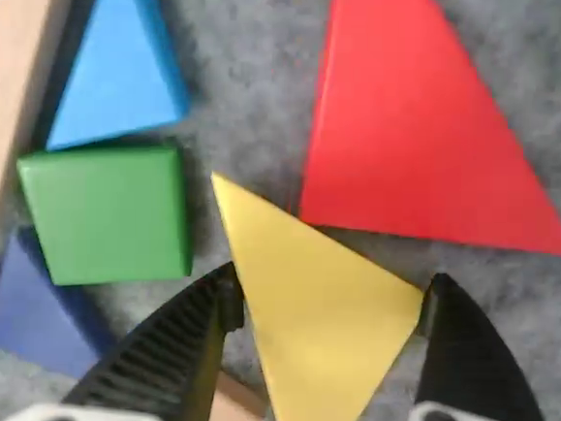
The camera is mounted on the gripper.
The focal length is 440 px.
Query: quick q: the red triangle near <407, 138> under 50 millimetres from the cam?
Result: No.
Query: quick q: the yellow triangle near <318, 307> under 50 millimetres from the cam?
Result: No.
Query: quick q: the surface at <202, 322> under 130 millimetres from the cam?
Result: Yes.
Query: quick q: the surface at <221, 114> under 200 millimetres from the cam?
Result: Yes.
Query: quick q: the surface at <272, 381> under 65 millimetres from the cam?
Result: No.
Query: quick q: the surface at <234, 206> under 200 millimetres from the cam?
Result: Yes.
